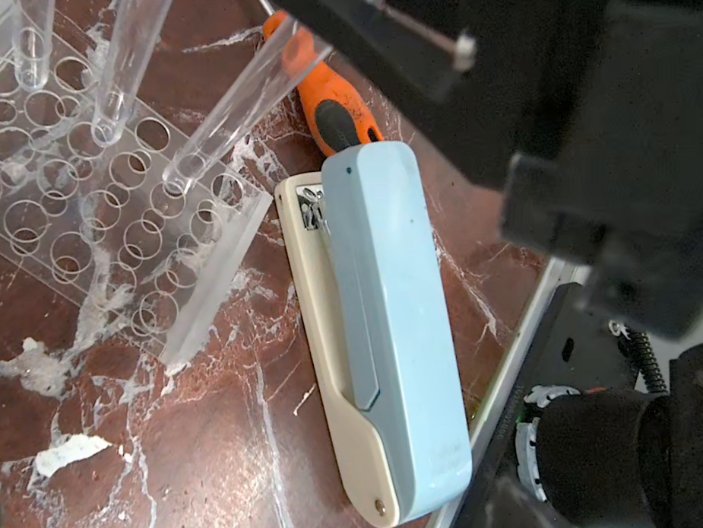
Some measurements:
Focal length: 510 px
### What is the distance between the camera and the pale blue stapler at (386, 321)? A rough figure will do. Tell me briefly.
It's roughly 21 centimetres from the lens.

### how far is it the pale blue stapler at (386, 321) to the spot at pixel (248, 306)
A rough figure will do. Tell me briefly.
The distance is about 7 centimetres.

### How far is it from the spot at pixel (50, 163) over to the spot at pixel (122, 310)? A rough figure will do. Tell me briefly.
It's about 7 centimetres.

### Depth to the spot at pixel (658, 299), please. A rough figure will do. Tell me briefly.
About 8 centimetres.

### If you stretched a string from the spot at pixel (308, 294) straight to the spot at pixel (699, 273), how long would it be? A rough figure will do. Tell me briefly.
Roughly 18 centimetres.

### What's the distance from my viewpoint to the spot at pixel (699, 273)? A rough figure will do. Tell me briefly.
The spot at pixel (699, 273) sits about 8 centimetres away.

